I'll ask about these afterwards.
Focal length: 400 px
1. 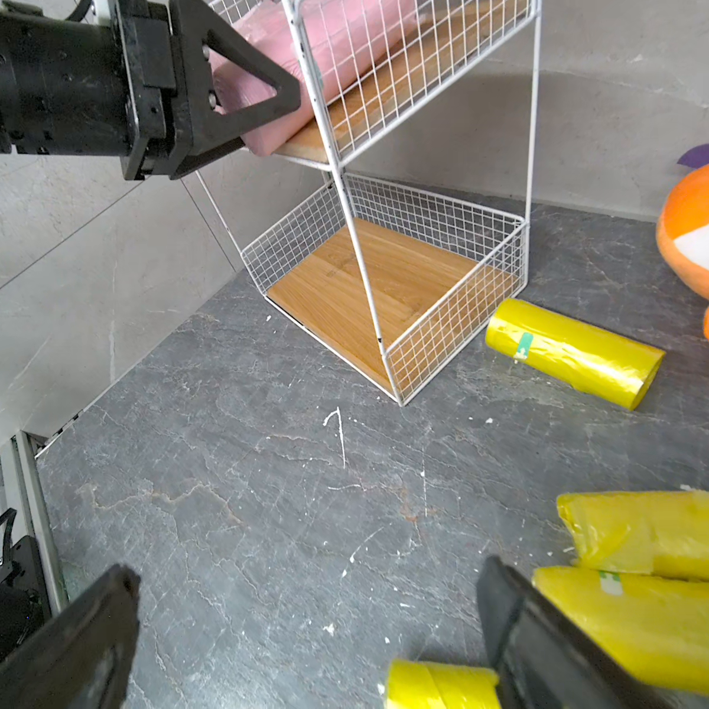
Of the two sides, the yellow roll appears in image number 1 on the right.
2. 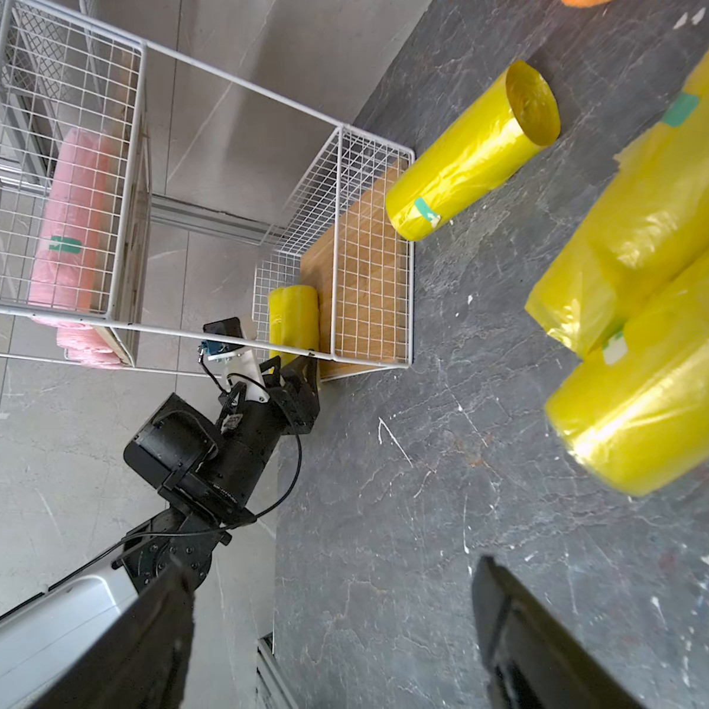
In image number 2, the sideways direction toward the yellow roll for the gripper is right.
